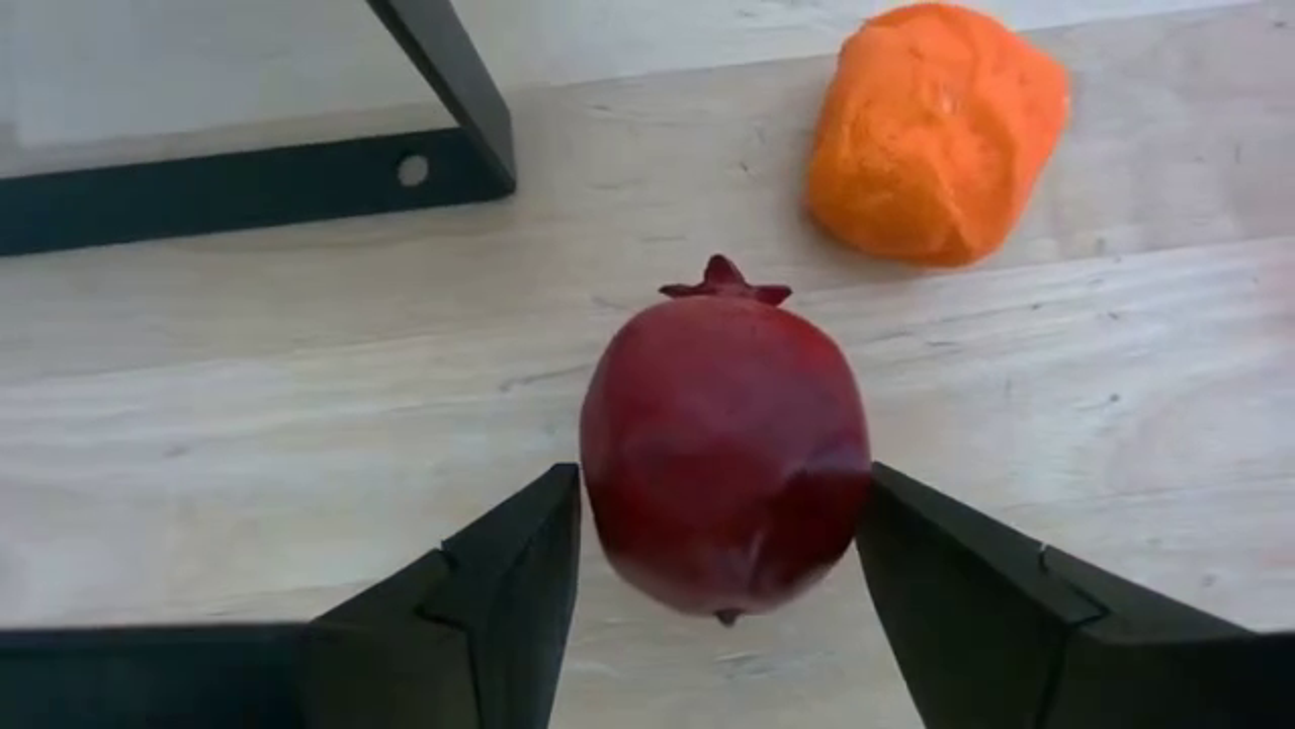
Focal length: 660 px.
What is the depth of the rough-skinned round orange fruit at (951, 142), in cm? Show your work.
Actual span ≈ 3.7 cm
Opposite edges: (823, 98), (1039, 173)
Span in pixels = √((1039 - 823)² + (173 - 98)²) = 229 px
Distance from the camera = focal length · actual span / span in pixels = 660 · 3.7 / 229 = 10.7 cm
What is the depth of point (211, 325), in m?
0.130
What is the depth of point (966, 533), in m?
0.077
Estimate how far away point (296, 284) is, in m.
0.130
